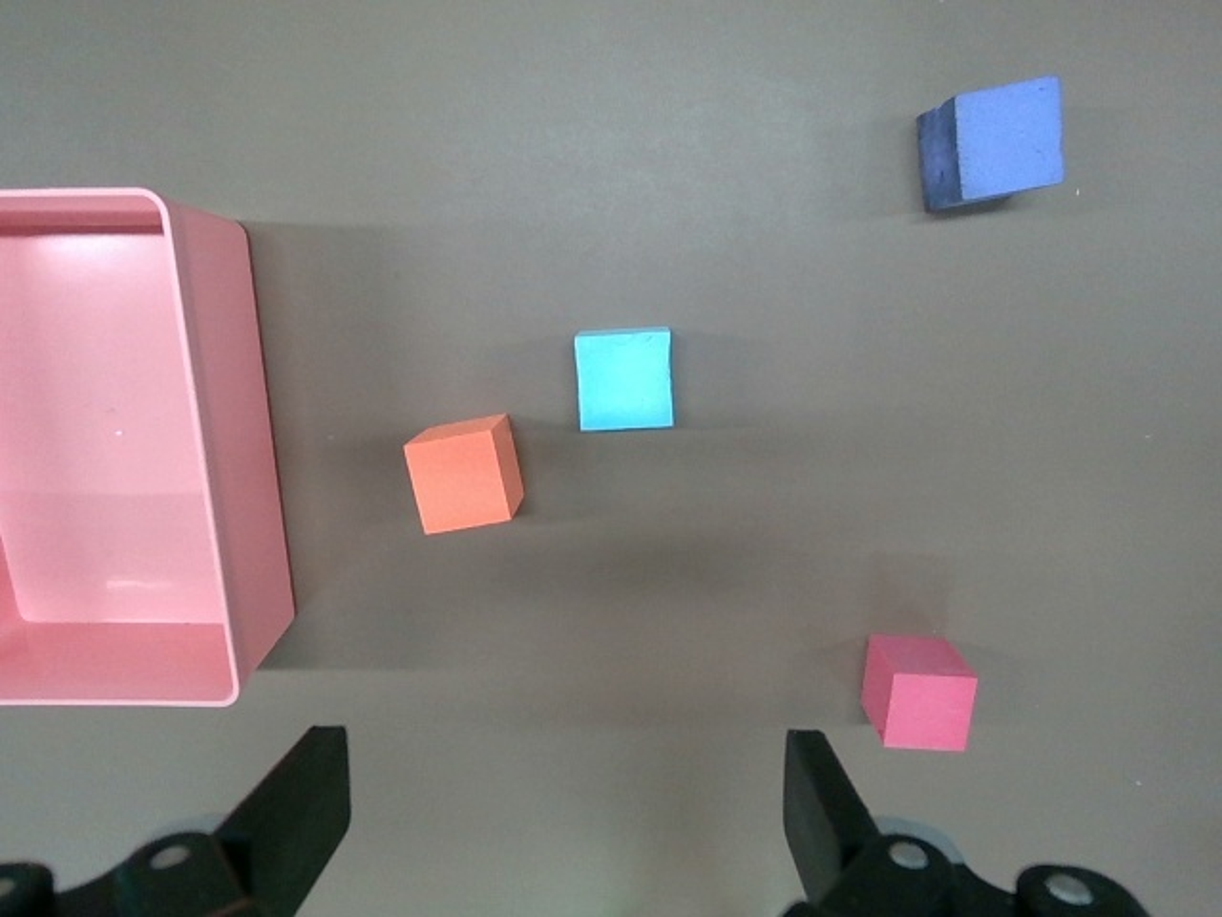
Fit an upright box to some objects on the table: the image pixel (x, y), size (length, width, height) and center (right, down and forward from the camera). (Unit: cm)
1. cyan cube: [990, 144], [6.4, 5.9, 6.0], [22.6, -18.8, 44.8] cm
2. orange cube: [463, 474], [6.7, 6.5, 6.1], [-9.5, 0.5, 50.7] cm
3. pink cube: [919, 692], [6.6, 6.3, 5.7], [21.9, 16.7, 53.6] cm

